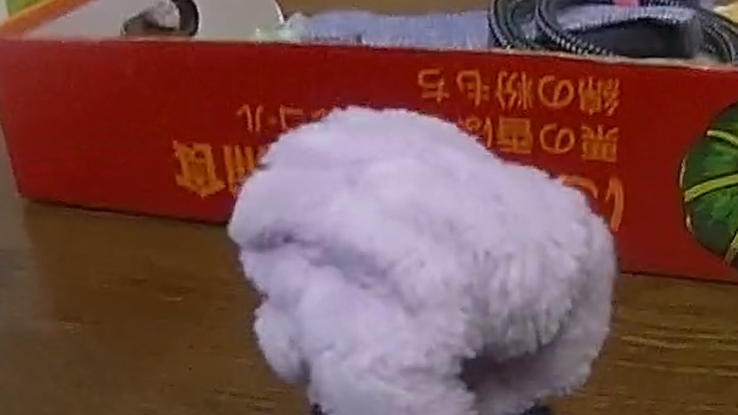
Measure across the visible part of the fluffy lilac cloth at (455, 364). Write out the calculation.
Physical size ~ 3.9 cm
Edges: (312, 401), (607, 325)
Size in pixels = sqrt((607 - 312)**2 + (401 - 325)**2) = 305 px
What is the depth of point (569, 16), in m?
0.28
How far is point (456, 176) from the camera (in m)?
0.11
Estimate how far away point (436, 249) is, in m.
0.10
